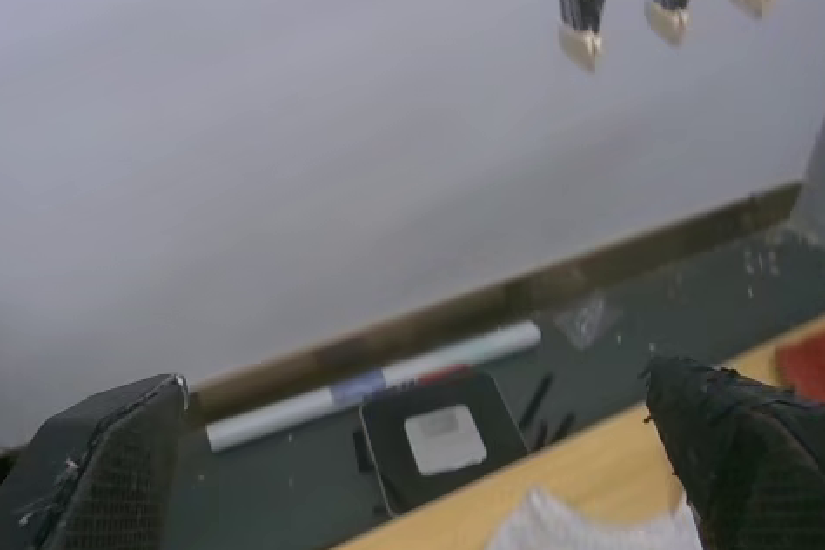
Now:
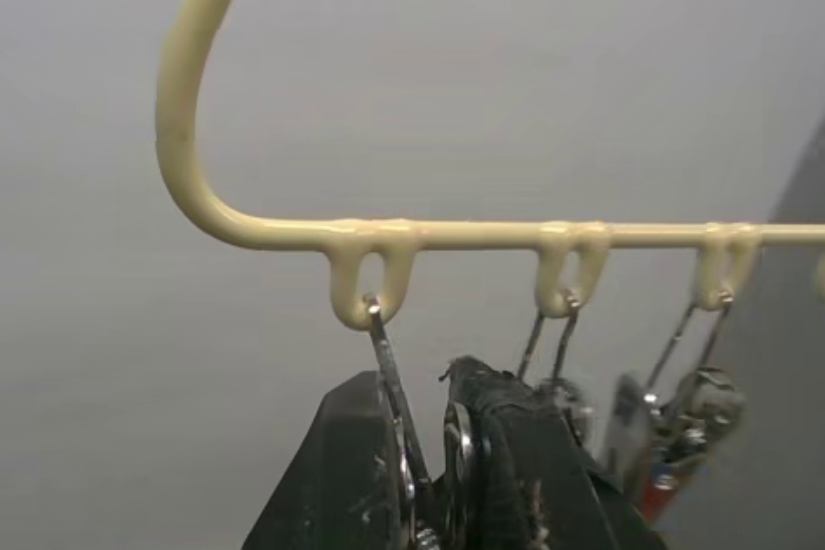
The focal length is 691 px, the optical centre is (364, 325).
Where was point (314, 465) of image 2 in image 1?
on the gripper
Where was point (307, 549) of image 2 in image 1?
on the gripper
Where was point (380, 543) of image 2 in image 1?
on the gripper
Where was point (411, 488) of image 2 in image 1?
on the gripper
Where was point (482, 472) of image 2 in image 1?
on the gripper
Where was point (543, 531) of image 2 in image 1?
on the gripper
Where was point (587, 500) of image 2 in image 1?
on the gripper
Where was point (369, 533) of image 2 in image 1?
on the gripper
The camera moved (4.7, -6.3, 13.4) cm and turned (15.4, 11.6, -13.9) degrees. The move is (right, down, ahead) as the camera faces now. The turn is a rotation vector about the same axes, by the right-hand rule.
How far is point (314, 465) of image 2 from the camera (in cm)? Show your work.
Match in image 1: it moves with the camera, so can't triangulate
Depth: about 7.3 cm
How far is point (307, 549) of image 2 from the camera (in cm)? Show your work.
Match in image 1: it moves with the camera, so can't triangulate
Depth: about 6.4 cm
